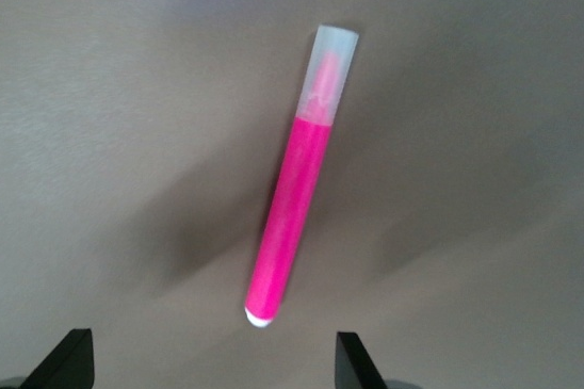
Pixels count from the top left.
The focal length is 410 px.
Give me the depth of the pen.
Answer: Around 17.6 cm.
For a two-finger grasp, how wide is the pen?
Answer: Around 1.6 cm.
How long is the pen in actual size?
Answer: Around 13.4 cm.
